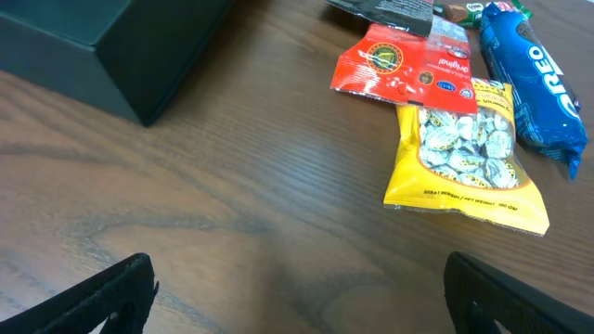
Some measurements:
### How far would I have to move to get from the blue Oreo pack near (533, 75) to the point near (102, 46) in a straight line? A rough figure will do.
About 331 mm, straight-line.

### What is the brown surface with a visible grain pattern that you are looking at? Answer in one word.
table

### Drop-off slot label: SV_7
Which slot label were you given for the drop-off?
The drop-off slot label is SV_7.

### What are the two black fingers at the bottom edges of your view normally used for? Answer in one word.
gripping

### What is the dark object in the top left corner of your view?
a dark bin or box

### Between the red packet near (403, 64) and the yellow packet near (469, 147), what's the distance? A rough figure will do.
Around 83 mm.

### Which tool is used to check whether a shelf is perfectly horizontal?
a spirit level

